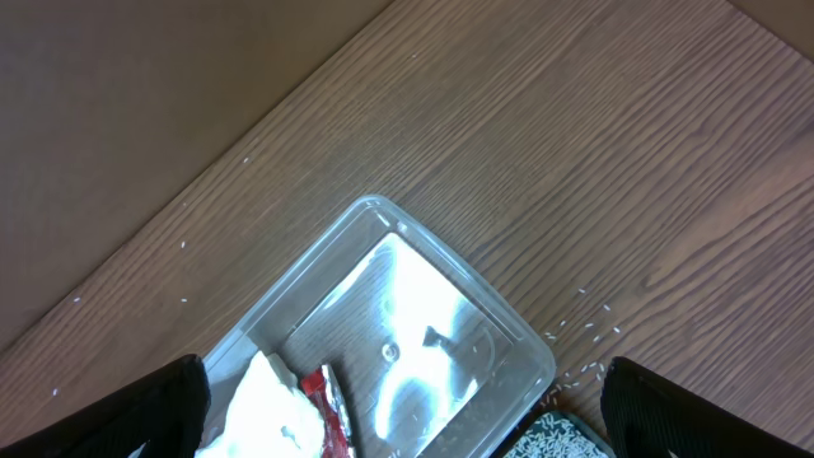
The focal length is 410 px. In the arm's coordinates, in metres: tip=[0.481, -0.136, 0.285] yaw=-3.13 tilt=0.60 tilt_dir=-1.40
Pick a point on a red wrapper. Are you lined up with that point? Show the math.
Red wrapper: at (321, 387)
Where the gripper would land if it went straight down: (439, 317)
Gap right in the picture ~ -0.102 m
Gap up in the picture ~ -0.059 m
Picture right, in the arm's axes = (cos(yaw), sin(yaw)) = (cos(-3.13), sin(-3.13)) = (-1.000, -0.012)
Picture up, in the arm's axes = (-sin(yaw), cos(yaw)) = (0.012, -1.000)
Move = gap right * picture right + gap up * picture up = -0.102 * (-1.000, -0.012) + (-0.059) * (0.012, -1.000) = (0.101, 0.060) m
New position = tip + move = (0.481, -0.136) + (0.101, 0.060) = (0.582, -0.076) m
Distance to move = sqrt(0.101**2 + 0.060**2) = 0.117 m
Lined up (within 0.02 m)? 0.117 >= 0.02, so no
